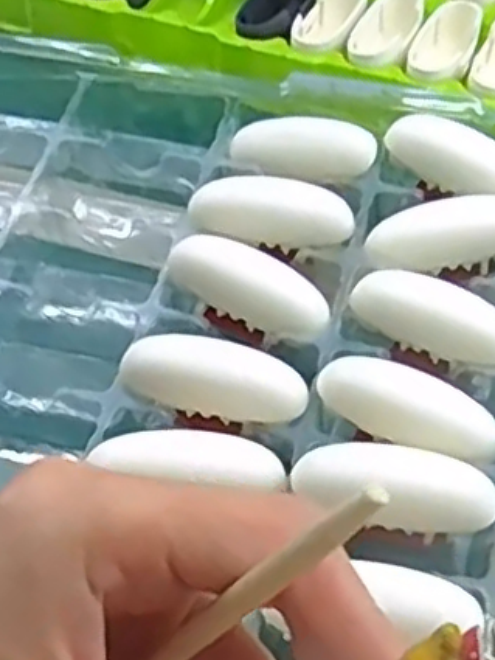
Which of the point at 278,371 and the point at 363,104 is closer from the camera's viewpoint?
the point at 278,371

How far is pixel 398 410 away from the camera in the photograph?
312 mm

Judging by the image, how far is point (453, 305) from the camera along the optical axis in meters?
0.340

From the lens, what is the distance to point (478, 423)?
312 millimetres

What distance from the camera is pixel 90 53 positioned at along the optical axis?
1.462 ft

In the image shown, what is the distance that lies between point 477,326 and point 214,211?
11.7 centimetres

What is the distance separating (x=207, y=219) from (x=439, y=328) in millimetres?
107

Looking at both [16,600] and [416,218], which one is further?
[416,218]

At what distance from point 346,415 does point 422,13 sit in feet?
0.898

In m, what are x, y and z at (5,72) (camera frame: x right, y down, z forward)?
(-0.121, -0.127, 0.481)

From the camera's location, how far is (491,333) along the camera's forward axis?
1.097 feet

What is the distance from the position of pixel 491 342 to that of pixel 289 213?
10.0 centimetres

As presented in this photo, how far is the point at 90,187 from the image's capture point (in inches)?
17.19

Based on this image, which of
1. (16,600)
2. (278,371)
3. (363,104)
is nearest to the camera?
(16,600)

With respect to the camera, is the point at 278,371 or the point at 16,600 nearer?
the point at 16,600

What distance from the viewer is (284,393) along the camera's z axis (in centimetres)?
32.2

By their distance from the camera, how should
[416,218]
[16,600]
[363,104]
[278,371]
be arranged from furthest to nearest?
[363,104] → [416,218] → [278,371] → [16,600]

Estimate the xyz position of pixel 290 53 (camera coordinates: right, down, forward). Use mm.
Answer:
(23, -138, 480)

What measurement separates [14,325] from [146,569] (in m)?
0.274

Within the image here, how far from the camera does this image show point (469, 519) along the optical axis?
0.290m

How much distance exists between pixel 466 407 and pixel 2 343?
0.650ft

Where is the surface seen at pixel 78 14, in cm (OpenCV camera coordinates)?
(-9.0, -16.7, 51.7)

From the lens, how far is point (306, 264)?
39.4 cm
